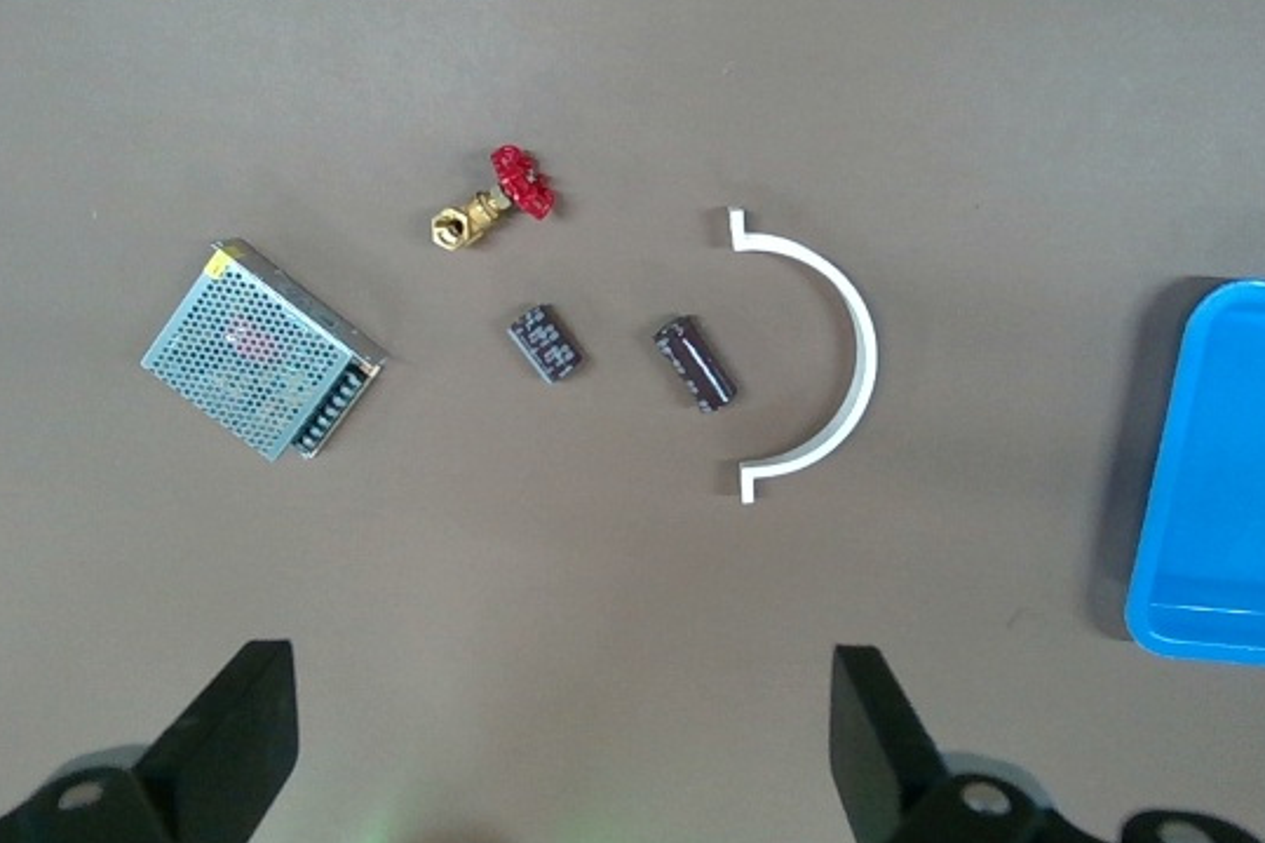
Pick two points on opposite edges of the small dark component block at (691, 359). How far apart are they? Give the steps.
Physical span ≈ 6.7 cm
Edge pixels: (668, 322), (722, 407)
Apparent span = √((722 − 668)² + (407 − 322)²) = 101 px
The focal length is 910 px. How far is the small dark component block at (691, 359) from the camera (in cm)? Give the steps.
Depth = focal length × physical span ÷ apparent span = 910 × 6.7 ÷ 101 = 60.4 cm
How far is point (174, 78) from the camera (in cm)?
59.2
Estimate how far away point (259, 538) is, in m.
0.664
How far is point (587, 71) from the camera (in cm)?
58.2
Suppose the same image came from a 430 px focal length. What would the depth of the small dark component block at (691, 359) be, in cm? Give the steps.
Depth = focal length × physical span ÷ apparent span = 430 × 6.7 ÷ 101 = 28.5 cm
